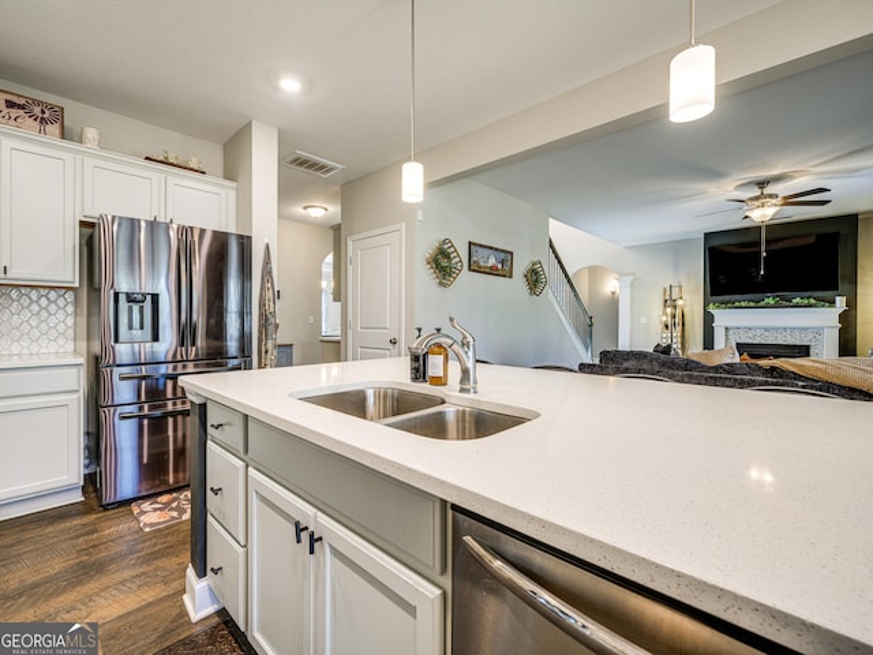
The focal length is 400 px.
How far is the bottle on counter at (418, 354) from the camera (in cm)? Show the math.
Opposite edges: (416, 328), (419, 382)
Actual size ≈ 22.5 cm
Size in pixels = √((419 - 416)² + (382 - 328)²) = 54 px
Distance from the camera = focal length · actual size / size in pixels = 400 · 22.5 / 54 = 166.7 cm
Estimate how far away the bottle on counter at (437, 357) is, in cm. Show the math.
Opposite edges: (437, 327), (437, 386)
Actual size ≈ 22.8 cm
Size in pixels = 386 - 327 = 59 px
Distance from the camera = focal length · actual size / size in pixels = 400 · 22.8 / 59 = 154.6 cm
